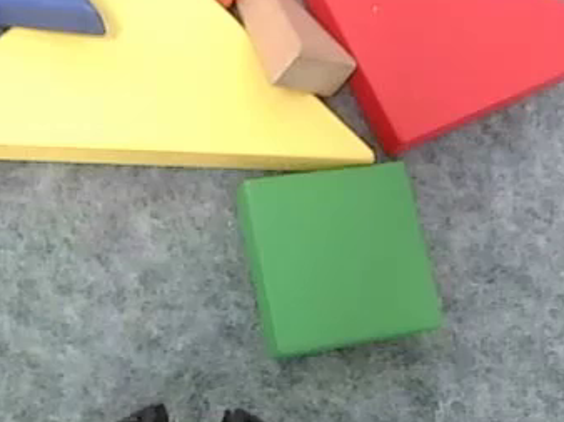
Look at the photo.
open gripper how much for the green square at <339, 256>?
3.7 centimetres
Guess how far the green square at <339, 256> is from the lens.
15.7 centimetres
